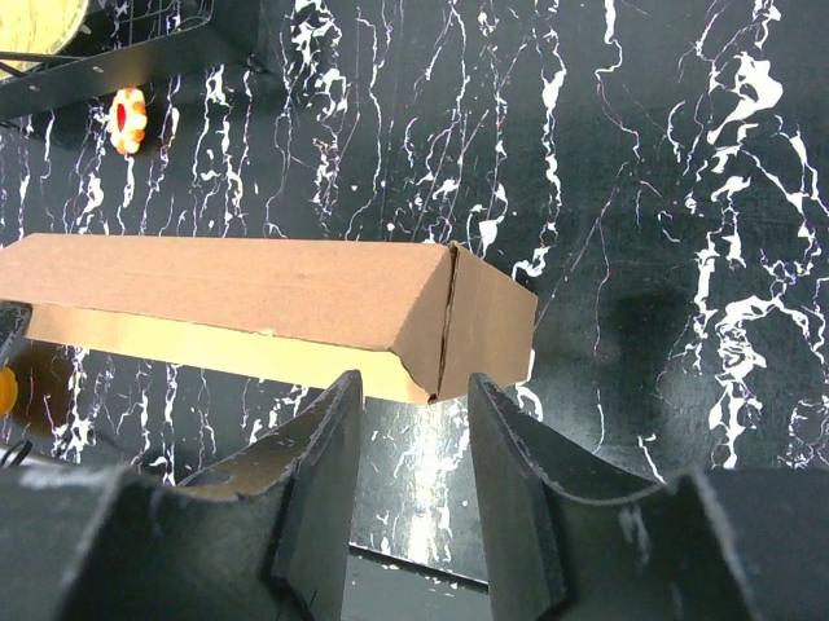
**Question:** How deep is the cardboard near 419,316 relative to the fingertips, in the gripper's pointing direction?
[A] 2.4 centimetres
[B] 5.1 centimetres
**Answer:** [A]

